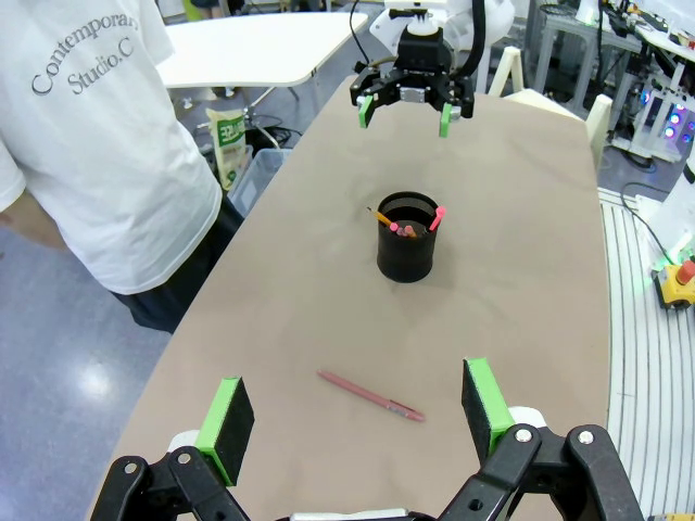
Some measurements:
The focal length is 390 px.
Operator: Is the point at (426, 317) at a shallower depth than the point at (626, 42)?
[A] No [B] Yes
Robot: [B] Yes
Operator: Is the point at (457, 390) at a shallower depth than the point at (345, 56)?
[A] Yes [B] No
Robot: [A] Yes
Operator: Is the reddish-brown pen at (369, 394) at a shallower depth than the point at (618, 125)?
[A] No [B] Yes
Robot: [B] Yes
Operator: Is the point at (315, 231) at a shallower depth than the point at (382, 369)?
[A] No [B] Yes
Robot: [A] No
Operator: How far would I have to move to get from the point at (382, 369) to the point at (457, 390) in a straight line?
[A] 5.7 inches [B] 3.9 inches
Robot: [B] 3.9 inches
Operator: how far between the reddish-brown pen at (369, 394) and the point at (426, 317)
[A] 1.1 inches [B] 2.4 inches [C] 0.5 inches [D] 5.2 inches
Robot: [D] 5.2 inches
